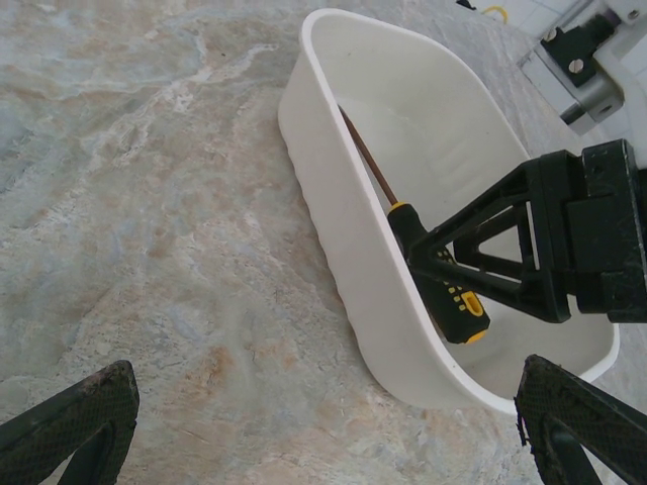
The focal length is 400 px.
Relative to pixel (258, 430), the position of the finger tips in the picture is higher.
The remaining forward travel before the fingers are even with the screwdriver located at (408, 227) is 16 centimetres.
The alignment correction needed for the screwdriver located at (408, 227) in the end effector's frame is 5 centimetres to the right and 3 centimetres down.
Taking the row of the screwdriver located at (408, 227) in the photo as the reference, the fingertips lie below it.
